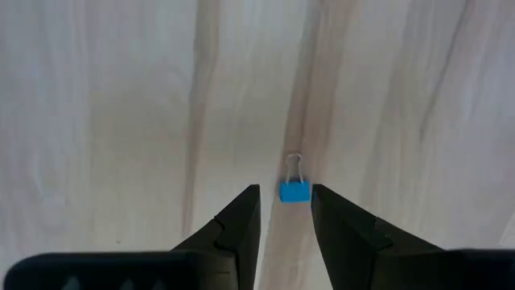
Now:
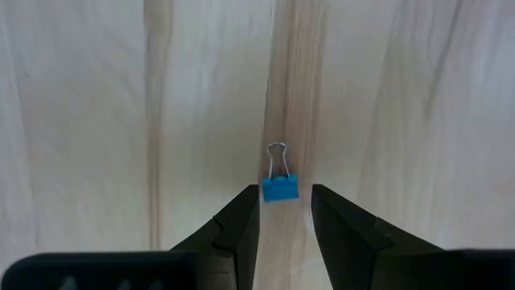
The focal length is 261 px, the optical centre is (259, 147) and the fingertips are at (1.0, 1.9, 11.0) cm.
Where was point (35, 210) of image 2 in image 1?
[91, 204]
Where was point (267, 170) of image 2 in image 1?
[285, 176]
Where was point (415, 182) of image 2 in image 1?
[410, 188]
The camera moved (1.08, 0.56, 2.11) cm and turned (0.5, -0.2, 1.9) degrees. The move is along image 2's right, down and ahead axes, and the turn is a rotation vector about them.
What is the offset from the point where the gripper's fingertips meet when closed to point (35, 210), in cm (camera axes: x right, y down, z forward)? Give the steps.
In image 1: (91, 204)
Lens distortion: small
Corrected for the turn = (91, 204) rotated by (-0.5, 0.2, -1.9) degrees = (94, 212)
Shift in x = 94 - 35 = 59 px
Pixels from centre = 94 - 259 = -165 px
Depth = (focal length * move right - pixels from centre * move ahead) / shift = (261 * 1.08 - (-165) * 2.11) / 59 = (281.88 - (-348.15)) / 59 = 630.03 / 59 = 10.7 cm
Right of the camera = (x - centre x) * depth / focal length = (35 - 259) * 10.7 / 261 = -9.2 cm
Down from the camera = (y - centre y) * depth / focal length = (210 - 147) * 10.7 / 261 = 2.6 cm
Offset = (right, down, depth) - fingertips = (-9.2, 2.6, 10.7) - (1.0, 1.9, 11.0) = (-10.2, 0.7, -0.3) cm
Would closing now pinch that exact spot? no
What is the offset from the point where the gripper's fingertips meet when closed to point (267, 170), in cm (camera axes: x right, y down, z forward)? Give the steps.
In image 1: (285, 176)
Lens distortion: small
Corrected for the turn = (285, 176) rotated by (-0.5, 0.2, -1.9) degrees = (287, 177)
Shift in x = 287 - 267 = 20 px
Pixels from centre = 287 - 259 = 28 px
Depth = (focal length * move right - pixels from centre * move ahead) / shift = (261 * 1.08 - 28 * 2.11) / 20 = (281.88 - 59.08) / 20 = 222.8 / 20 = 11.1 cm
Right of the camera = (x - centre x) * depth / focal length = (267 - 259) * 11.1 / 261 = 0.3 cm
Down from the camera = (y - centre y) * depth / focal length = (170 - 147) * 11.1 / 261 = 1.0 cm
Offset = (right, down, depth) - fingertips = (0.3, 1.0, 11.1) - (1.0, 1.9, 11.0) = (-0.7, -0.9, 0.1) cm
Would closing now pinch that exact spot? maybe
